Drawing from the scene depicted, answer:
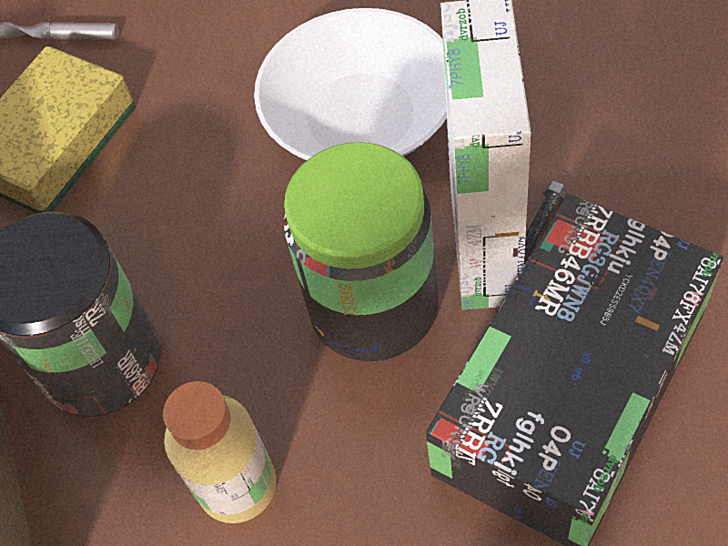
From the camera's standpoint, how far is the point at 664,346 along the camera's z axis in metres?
0.55

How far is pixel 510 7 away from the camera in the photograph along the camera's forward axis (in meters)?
0.54

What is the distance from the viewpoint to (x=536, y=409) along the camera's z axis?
538mm

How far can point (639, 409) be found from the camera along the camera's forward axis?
533mm

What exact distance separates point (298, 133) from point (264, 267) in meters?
0.10

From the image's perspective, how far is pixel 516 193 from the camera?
1.777ft

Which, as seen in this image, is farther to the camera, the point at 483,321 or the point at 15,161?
the point at 15,161

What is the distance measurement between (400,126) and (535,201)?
0.10 metres

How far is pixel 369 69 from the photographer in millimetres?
739

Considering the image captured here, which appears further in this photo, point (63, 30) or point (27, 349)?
point (63, 30)

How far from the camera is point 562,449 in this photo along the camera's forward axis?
0.53 m

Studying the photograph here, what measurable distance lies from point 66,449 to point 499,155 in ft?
0.99

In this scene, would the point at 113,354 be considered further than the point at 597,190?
No

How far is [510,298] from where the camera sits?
1.877 ft

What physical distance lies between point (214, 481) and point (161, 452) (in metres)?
0.09

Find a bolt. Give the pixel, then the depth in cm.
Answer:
(544, 212), 66.1 cm

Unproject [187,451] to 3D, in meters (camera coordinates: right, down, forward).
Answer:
(-0.085, 0.086, 0.522)

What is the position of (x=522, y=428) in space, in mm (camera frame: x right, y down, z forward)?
(78, 76, 534)

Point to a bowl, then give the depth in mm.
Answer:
[353,83], 736 mm
